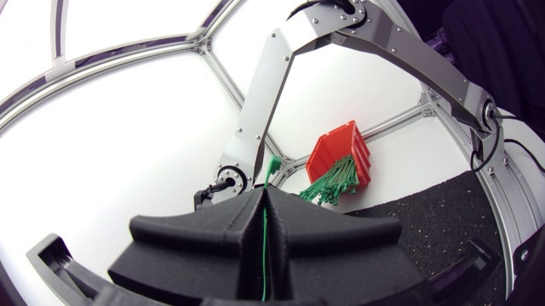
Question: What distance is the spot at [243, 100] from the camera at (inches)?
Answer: 34.3 in

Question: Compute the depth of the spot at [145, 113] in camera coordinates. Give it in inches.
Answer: 22.1 in

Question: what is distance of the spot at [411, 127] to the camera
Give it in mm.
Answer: 510 mm

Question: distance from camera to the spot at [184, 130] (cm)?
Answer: 65.1 cm

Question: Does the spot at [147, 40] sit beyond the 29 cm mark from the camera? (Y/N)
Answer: Y

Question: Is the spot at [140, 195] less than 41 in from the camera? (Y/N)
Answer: Y

